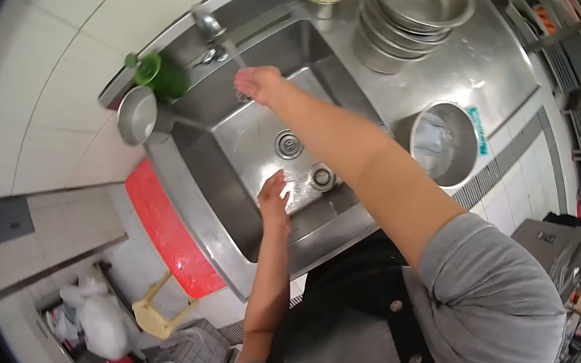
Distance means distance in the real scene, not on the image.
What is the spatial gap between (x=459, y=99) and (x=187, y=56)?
804 millimetres

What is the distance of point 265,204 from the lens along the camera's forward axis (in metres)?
0.476

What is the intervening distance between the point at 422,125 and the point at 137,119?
2.593 ft

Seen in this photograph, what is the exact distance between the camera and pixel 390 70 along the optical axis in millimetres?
529

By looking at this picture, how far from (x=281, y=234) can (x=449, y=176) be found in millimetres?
463

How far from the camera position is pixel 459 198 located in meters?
1.376

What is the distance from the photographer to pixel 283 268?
1.489 ft

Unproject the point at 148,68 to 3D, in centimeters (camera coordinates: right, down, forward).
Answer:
(-33.2, -24.8, 40.8)

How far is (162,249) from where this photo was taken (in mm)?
954

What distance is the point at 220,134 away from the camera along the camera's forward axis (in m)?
0.934

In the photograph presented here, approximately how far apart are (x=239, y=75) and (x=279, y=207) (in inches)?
12.45

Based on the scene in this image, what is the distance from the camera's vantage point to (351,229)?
0.584 m

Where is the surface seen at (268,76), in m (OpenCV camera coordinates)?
(-0.045, -0.200, 0.408)

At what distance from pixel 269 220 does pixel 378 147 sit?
10.72 inches

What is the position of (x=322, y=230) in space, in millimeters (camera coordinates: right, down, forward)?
(81, 127, 590)

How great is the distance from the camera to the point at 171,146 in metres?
0.600

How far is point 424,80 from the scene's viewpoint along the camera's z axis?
52.1 centimetres
